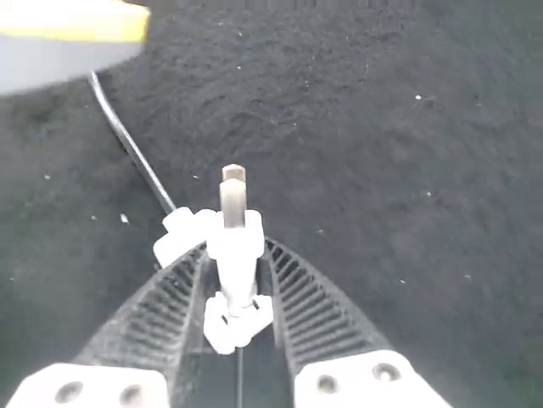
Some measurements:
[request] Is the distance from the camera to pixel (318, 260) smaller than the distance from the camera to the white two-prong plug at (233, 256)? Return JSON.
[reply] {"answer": false}
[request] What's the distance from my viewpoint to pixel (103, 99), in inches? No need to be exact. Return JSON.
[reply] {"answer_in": 7}
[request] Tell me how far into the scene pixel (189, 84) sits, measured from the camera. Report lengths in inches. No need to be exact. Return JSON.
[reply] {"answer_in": 7}
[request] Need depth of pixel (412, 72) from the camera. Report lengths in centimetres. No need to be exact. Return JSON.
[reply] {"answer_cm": 18}
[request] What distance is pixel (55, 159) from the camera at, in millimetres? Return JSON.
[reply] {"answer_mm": 165}
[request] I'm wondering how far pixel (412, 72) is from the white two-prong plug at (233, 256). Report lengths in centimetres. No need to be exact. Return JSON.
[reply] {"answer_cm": 12}
